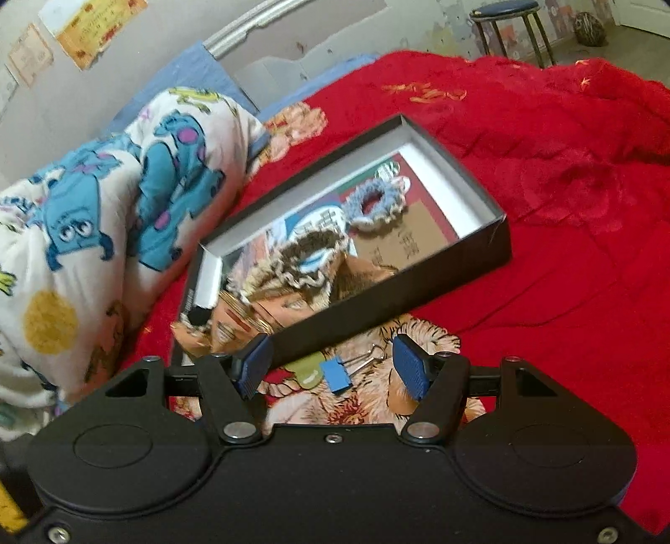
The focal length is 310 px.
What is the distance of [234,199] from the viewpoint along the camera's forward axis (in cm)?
54.1

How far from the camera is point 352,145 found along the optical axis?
349 millimetres

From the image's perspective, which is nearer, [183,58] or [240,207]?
[240,207]

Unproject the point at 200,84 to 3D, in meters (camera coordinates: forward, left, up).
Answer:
(0.970, 0.503, 0.680)

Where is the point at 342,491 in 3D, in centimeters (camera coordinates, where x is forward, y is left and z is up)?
(4.0, -0.2, -3.7)

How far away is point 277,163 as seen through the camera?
531mm

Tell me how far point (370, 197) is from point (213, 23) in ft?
3.651

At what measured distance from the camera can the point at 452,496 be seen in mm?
37

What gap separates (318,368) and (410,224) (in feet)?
0.462

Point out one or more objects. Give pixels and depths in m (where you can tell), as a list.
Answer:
- stool [505, 10]
- red bedspread [565, 209]: 0.182 m
- box [377, 301]: 0.204 m

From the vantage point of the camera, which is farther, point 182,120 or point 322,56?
point 322,56

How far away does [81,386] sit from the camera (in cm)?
30.2

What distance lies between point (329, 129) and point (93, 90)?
43.75 inches

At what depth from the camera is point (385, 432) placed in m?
0.056

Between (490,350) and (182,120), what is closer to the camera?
(490,350)

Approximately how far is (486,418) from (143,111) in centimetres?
70.7

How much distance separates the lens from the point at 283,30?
942 mm

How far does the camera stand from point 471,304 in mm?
189
